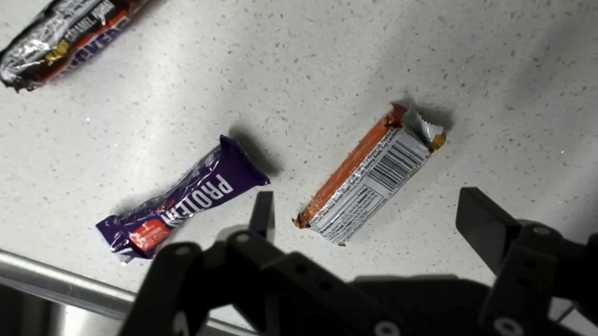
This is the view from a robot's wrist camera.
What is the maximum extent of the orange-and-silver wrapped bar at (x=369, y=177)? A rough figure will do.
Approx. 11 cm.
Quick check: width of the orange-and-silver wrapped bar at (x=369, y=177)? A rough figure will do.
Approx. 4 cm.
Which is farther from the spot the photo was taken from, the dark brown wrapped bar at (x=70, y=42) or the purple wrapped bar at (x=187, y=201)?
The purple wrapped bar.
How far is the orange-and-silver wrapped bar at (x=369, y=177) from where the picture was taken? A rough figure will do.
Approx. 23 cm.
